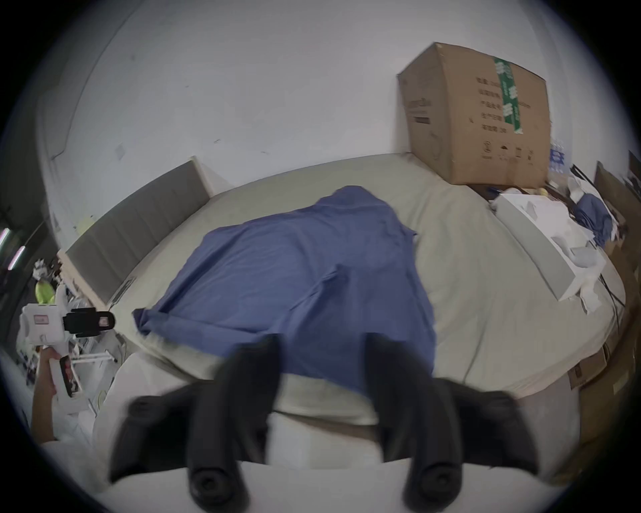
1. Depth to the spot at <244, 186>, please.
119.0 centimeters.
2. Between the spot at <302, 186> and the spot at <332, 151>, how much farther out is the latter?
27.8 centimeters.
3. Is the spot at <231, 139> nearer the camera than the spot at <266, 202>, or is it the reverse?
The spot at <266, 202>.
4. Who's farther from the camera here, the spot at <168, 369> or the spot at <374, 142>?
The spot at <374, 142>.
